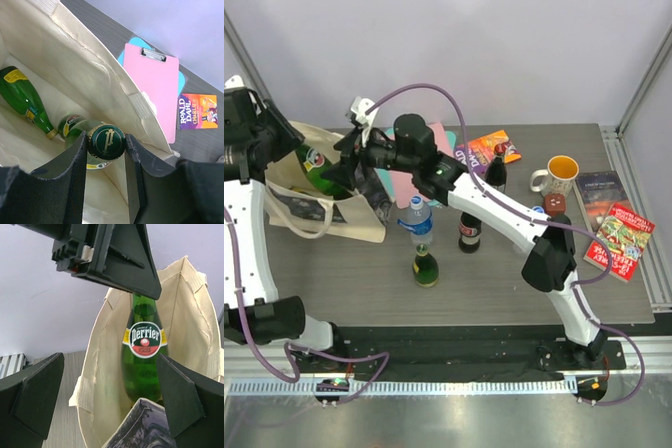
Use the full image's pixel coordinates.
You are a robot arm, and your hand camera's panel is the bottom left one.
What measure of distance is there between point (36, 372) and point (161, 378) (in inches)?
3.43

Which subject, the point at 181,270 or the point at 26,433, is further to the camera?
the point at 181,270

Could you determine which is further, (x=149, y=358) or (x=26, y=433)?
(x=149, y=358)

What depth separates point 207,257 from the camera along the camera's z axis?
479 mm

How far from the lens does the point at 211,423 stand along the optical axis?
67 millimetres

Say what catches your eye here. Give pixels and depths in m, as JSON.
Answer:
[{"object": "green Perrier bottle", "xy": [142, 350], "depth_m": 0.200}]

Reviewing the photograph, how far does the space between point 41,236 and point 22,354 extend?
40.3 cm

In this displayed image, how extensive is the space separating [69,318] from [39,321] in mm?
90

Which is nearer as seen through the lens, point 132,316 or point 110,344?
point 132,316

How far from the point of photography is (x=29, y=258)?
0.416 meters

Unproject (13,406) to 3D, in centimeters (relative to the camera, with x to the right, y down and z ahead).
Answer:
(-4.1, 2.9, 7.5)

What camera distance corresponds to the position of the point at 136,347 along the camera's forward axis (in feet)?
0.665

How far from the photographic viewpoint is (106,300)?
1.005 ft

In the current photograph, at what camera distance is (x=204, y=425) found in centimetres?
7.2

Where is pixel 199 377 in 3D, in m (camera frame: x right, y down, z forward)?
(0.045, 0.021, 0.093)

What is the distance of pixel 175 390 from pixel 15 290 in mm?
483

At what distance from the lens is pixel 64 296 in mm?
498

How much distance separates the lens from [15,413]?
7.7 centimetres
